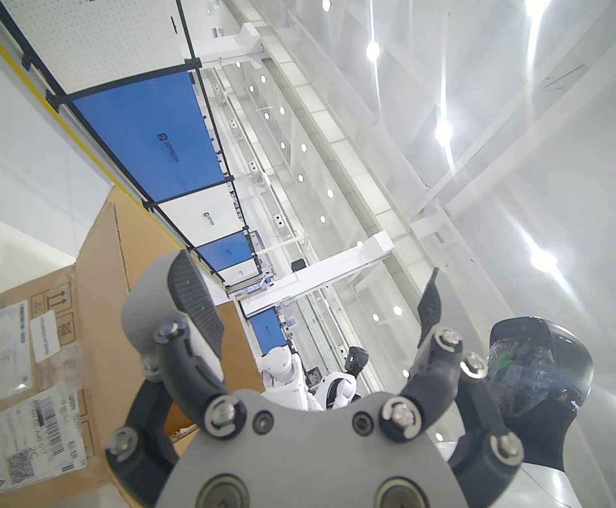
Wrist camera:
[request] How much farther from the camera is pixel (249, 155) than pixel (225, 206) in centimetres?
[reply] 433 centimetres
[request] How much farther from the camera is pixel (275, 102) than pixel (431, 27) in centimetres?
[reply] 444 centimetres
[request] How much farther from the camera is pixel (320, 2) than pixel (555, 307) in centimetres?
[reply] 191 centimetres
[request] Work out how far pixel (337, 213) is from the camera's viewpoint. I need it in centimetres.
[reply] 770 centimetres
